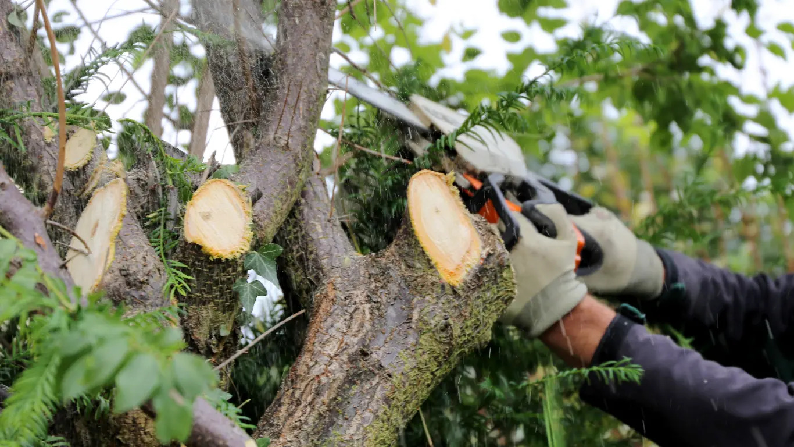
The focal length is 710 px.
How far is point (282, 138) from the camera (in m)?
0.719
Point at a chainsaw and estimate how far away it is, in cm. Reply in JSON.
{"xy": [483, 170], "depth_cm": 84.2}
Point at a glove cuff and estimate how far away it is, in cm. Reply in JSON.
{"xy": [548, 305], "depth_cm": 83.6}
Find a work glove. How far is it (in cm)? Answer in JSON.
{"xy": [544, 273], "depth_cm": 82.8}
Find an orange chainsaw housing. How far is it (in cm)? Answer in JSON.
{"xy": [512, 206], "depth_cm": 85.8}
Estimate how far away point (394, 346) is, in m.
0.647
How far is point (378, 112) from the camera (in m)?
0.844
